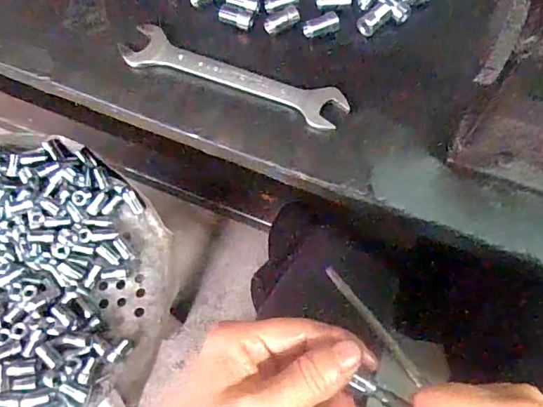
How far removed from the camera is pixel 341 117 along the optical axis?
0.37 m

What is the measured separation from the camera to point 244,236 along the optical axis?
3.079 ft

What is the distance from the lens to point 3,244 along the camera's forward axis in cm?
54.2

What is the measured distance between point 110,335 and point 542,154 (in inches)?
16.59

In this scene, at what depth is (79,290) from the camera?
0.53 metres

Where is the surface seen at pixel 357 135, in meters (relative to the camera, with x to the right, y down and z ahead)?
(0.064, -0.050, 0.371)

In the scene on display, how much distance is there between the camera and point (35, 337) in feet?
1.65

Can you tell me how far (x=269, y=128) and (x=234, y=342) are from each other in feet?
0.60

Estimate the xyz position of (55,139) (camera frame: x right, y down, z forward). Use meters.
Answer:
(-0.251, -0.074, 0.583)

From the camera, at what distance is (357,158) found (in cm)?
36.6

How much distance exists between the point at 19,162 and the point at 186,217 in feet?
1.21

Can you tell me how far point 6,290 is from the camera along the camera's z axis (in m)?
0.52

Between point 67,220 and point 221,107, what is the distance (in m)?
0.27

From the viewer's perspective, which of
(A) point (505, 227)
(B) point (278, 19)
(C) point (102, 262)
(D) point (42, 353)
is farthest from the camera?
(C) point (102, 262)

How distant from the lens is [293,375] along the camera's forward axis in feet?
0.74

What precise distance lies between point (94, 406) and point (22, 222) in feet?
0.70

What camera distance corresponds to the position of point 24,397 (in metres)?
0.47

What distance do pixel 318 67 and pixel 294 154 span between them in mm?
72

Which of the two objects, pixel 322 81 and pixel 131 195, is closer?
pixel 322 81

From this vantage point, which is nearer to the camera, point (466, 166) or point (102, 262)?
point (466, 166)

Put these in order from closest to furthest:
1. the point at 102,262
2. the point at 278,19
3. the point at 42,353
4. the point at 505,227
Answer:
the point at 505,227 → the point at 278,19 → the point at 42,353 → the point at 102,262

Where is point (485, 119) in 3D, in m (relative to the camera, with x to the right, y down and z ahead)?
(0.152, -0.060, 0.358)

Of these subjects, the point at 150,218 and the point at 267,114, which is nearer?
the point at 267,114
